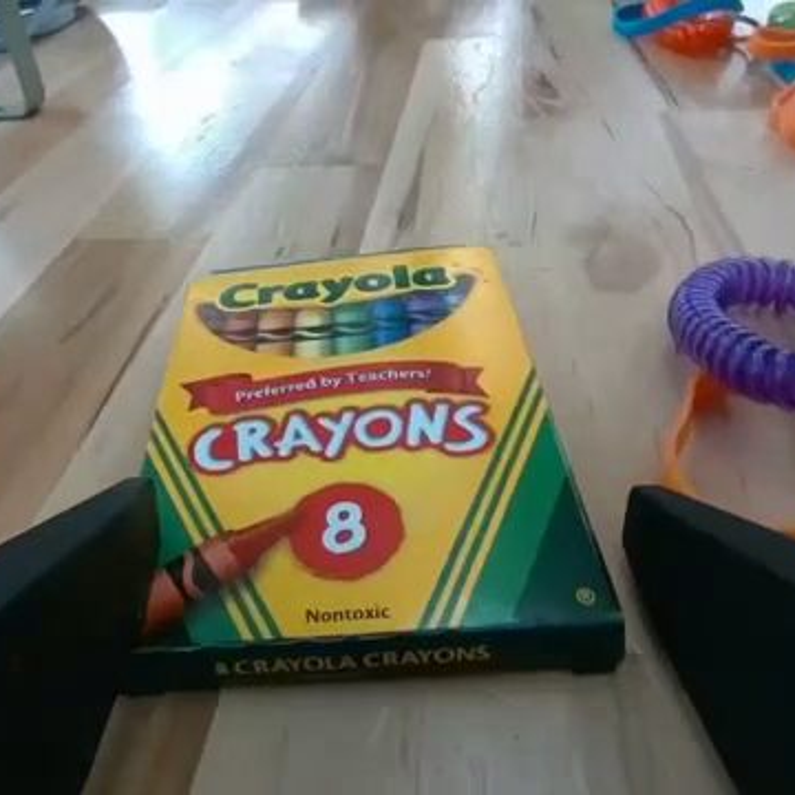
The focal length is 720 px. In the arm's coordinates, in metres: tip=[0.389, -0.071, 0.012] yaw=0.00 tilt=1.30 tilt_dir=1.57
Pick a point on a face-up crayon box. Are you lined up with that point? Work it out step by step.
Face-up crayon box: at (380, 553)
Going straight down, the gripper lands at: (395, 527)
Error right in the image: about -0.003 m
Error up in the image: about -0.007 m
Image right, in the arm's axes = (cos(yaw), sin(yaw)) = (cos(0.00), sin(0.00)) = (1.000, 0.000)
Image up, in the arm's axes = (-sin(yaw), cos(yaw)) = (0.000, 1.000)
Move = error right * image right + error up * image up = -0.003 * (1.000, 0.000) + (-0.007) * (0.000, 1.000) = (-0.003, -0.007) m
Target = tip + move = (0.389, -0.071) + (-0.003, -0.007) = (0.386, -0.078) m
Distance to move = sqrt((-0.003)^2 + (-0.007)^2) = 0.008 m
Lined up (within 0.02 m)? 0.008 < 0.02, so yes
